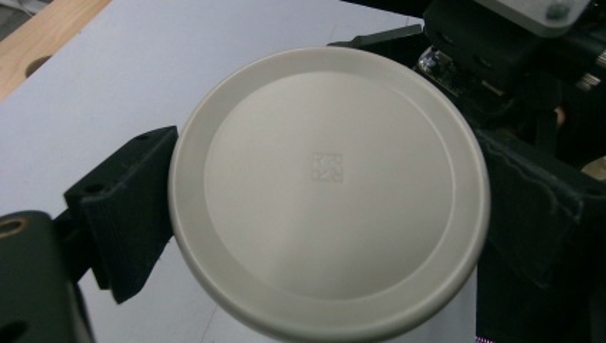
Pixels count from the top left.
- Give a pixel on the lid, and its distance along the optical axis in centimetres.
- (329,186), 8 cm
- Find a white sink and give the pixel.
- I can't tell, because I don't see any white sink.
